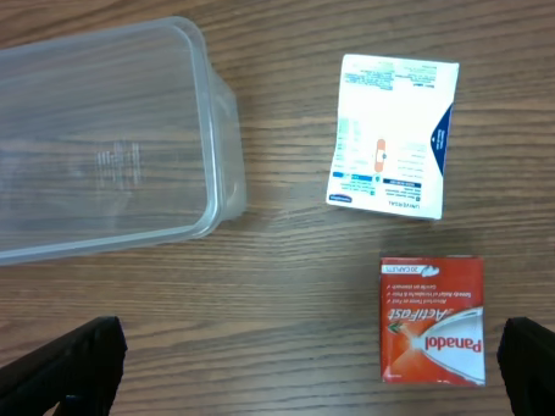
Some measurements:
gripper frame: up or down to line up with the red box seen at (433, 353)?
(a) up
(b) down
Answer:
b
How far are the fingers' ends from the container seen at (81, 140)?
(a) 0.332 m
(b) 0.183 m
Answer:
a
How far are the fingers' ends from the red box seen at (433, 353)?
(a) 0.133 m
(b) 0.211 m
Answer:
b
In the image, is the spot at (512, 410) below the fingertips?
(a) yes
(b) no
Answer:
a
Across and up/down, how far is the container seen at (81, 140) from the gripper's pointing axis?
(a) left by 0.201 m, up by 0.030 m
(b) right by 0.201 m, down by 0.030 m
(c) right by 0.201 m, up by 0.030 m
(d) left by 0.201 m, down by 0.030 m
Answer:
d
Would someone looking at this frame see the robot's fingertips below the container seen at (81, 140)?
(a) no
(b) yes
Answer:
b
